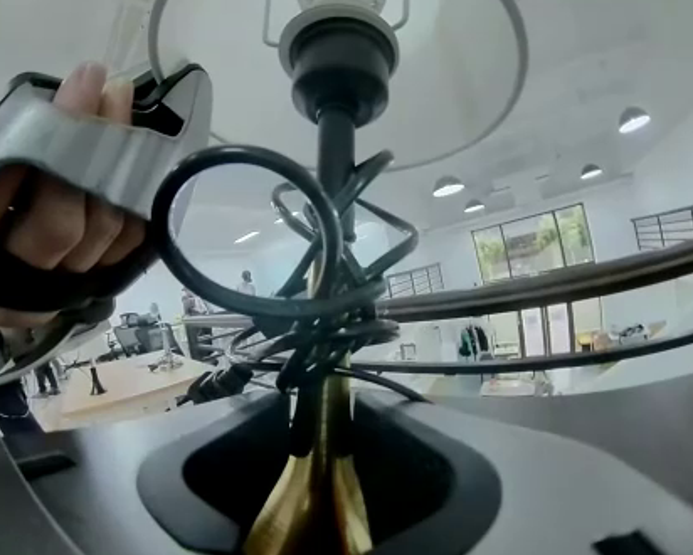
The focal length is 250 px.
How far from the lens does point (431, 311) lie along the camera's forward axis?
2.500 ft

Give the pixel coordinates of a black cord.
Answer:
(276, 264)

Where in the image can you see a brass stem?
(325, 417)

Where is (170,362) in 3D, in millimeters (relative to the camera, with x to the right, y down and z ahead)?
(-1202, 608, 1493)

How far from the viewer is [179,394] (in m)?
1.120

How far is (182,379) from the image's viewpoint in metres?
1.184

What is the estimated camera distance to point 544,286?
22.33 inches

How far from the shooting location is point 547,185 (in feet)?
15.054

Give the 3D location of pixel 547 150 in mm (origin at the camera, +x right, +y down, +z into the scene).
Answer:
(4092, -2464, 4031)

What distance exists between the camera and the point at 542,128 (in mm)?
3592

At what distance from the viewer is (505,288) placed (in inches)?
24.96

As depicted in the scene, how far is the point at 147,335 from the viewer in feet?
9.064
